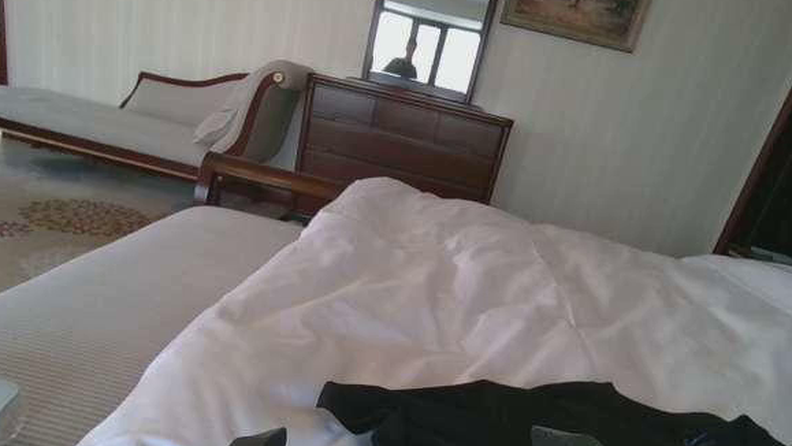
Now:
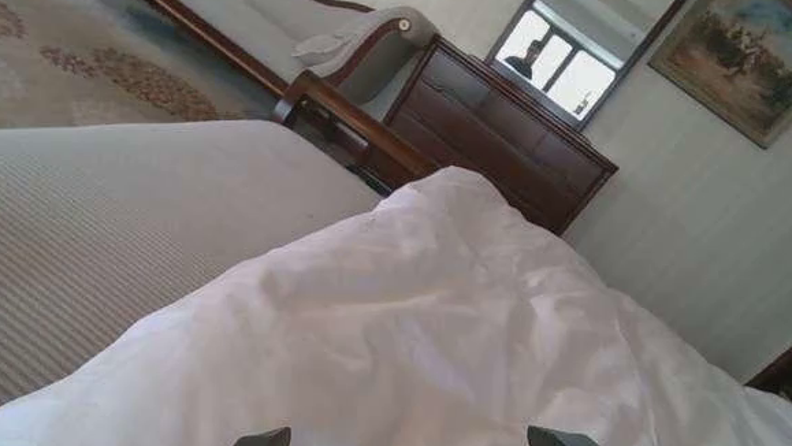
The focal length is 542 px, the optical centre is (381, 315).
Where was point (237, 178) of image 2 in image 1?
[184, 262]
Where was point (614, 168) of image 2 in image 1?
[511, 122]
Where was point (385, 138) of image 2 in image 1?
[297, 181]
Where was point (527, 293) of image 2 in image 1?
[449, 255]
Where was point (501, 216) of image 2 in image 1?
[413, 204]
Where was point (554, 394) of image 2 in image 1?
[478, 317]
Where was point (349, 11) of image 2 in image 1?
[227, 84]
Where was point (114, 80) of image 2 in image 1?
[48, 227]
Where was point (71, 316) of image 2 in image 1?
[101, 404]
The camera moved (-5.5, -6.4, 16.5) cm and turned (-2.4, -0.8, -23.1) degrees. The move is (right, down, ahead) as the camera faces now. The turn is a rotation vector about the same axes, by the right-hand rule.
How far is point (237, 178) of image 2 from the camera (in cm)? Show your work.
Match in image 1: (184, 262)
Lens distortion: small
Corrected for the turn = (184, 262) rotated by (2.4, 0.8, 23.1) degrees = (232, 168)
Parallax in y = 168 - 178 = -10 px
Pixels from centre = 168 - 315 = -147 px
Depth = (focal length · move down - pixels from centre · move ahead) / parallax = (542 · (-6.4) - (-147) · 16.5) / (-10) = (-3468.8 - (-2425.5)) / (-10) = -1043.3 / (-10) = 104.3 cm
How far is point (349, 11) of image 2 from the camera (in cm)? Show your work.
Match in image 1: (227, 84)
Lens distortion: small
Corrected for the turn = (227, 84) rotated by (2.4, 0.8, 23.1) degrees = (341, 16)
Parallax in x = 341 - 349 = -8 px, too small to triangulate
Estimated depth ≈ 316.3 cm
